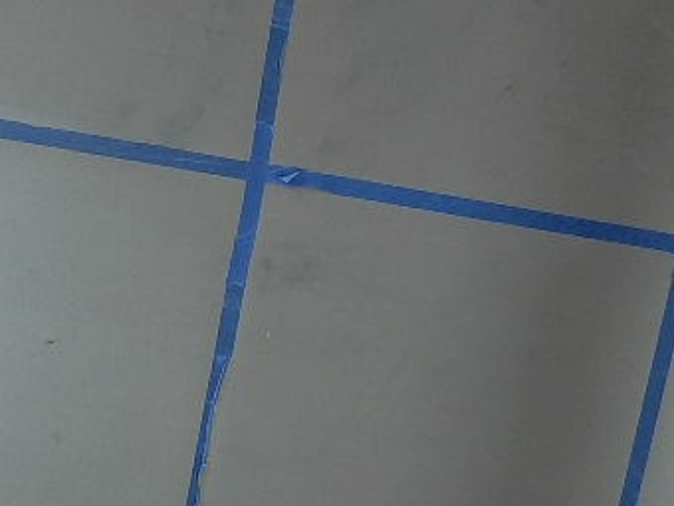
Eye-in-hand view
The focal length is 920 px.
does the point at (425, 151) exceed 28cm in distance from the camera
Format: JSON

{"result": true}

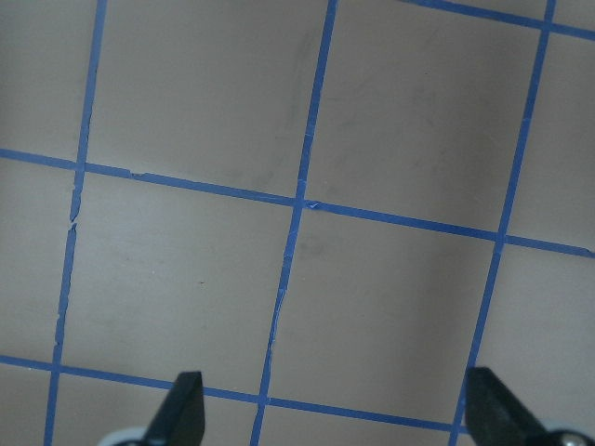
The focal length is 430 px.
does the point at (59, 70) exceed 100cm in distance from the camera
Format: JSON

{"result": false}

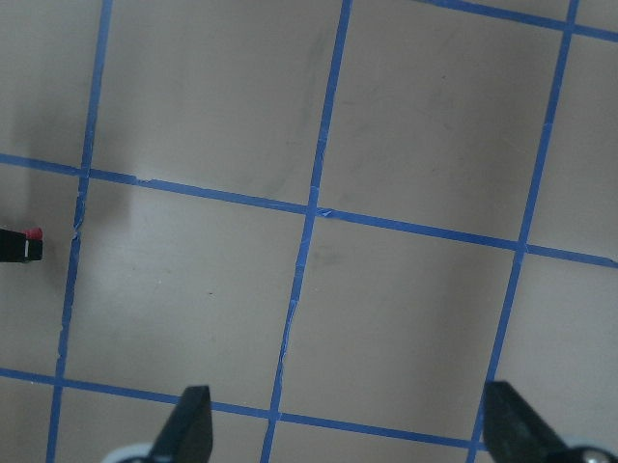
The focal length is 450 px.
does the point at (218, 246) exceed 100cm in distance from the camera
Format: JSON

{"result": false}

